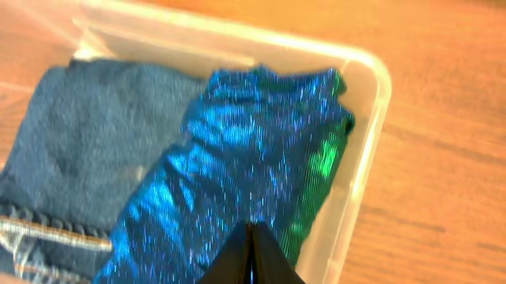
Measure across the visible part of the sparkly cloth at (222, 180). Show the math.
Real size: about 12.9 cm
Endpoints: (164, 153), (311, 221)
Size in pixels = sqrt((311 - 164)^2 + (221 - 153)^2) = 162 px
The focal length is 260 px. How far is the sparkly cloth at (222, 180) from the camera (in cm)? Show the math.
Depth = focal length * real size / size in pixels = 260 * 12.9 / 162 = 20.7 cm
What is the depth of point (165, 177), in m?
0.201
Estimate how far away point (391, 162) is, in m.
0.288
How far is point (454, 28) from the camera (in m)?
0.292
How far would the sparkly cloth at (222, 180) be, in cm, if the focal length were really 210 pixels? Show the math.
Depth = focal length * real size / size in pixels = 210 * 12.9 / 162 = 16.7 cm
